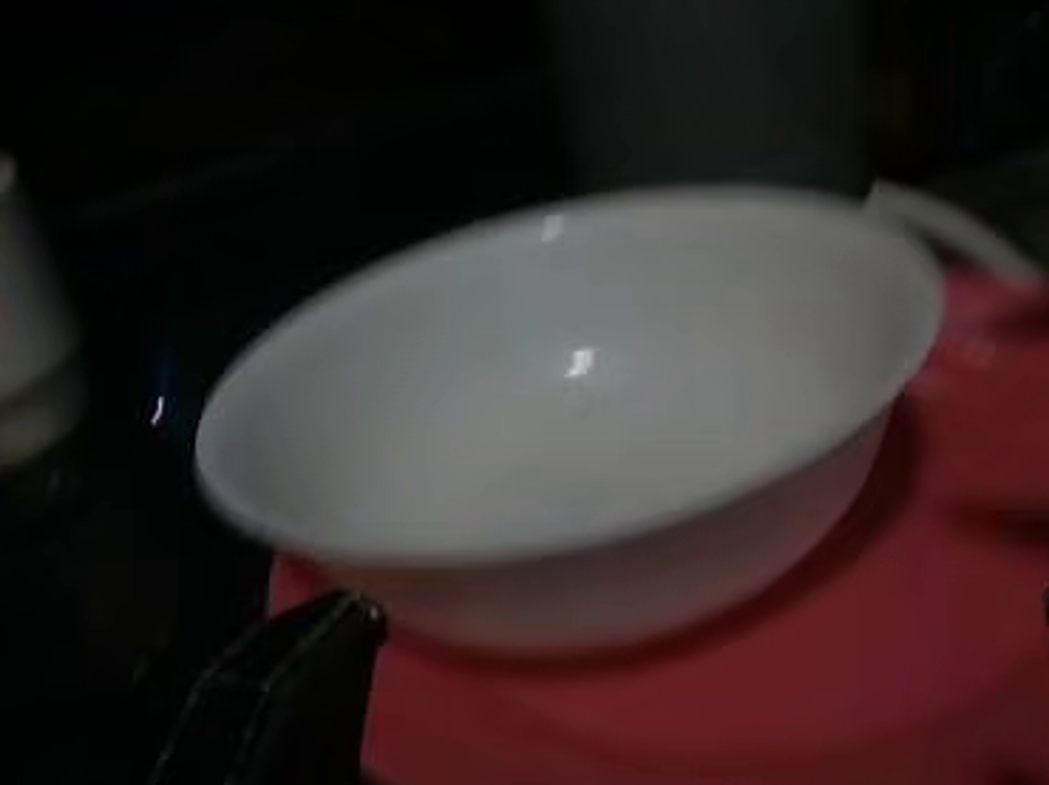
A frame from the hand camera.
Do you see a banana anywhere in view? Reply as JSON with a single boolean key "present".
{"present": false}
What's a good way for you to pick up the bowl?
Pinch its rim gently and keep it level.
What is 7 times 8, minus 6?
Seven times eight is 56, and taking away 6 leaves 50.
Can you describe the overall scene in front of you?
A wide white bowl sits at the centre of a dim, blurry view, over a red surface. A dark gripper finger reaches in from the lower left, and a pale object is partly visible at the left edge. The background is mostly black, with a dull grey shape behind the bowl.
Find the true width of the bowl at (576, 412). Report lengths in mm.
136mm
